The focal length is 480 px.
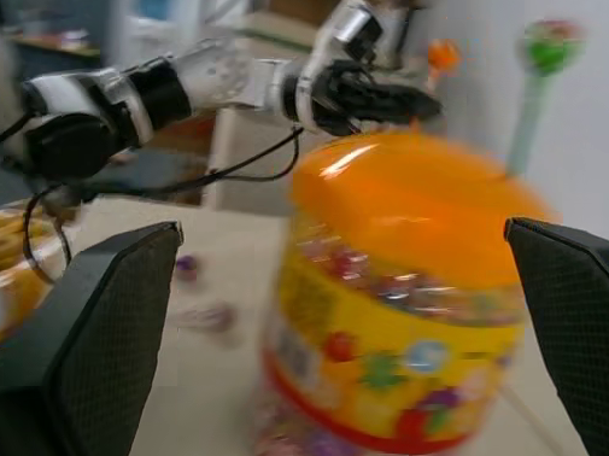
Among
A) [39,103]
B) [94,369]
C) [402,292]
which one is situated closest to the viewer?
[94,369]

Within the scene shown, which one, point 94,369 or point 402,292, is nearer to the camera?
point 94,369

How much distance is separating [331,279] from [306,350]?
41 millimetres

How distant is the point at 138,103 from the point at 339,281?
0.25 meters

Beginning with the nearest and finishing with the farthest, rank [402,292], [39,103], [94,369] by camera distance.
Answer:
[94,369] < [402,292] < [39,103]

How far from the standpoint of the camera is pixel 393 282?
0.21 metres

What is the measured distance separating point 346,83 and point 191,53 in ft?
0.45

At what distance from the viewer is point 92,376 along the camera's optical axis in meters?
0.07

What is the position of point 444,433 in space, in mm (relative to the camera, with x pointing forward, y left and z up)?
(231, -68, -100)

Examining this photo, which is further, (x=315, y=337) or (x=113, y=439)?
(x=315, y=337)

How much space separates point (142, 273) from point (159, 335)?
0.01 m

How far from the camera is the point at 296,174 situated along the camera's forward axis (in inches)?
9.56

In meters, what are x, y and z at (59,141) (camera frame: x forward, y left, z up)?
(0.345, 0.176, 0.062)

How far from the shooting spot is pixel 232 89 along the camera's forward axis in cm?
42.6

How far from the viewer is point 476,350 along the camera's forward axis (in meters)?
0.21

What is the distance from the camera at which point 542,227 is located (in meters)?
0.09

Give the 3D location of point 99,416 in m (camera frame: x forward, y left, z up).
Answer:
(0.067, 0.028, -0.026)

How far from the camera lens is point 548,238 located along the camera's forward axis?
85mm

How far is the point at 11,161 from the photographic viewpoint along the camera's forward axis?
0.35 m

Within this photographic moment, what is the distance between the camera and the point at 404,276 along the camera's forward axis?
0.670 ft

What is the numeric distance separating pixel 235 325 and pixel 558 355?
15.52 inches

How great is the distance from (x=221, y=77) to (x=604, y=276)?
38.9 cm

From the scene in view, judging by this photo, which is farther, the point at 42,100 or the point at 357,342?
the point at 42,100
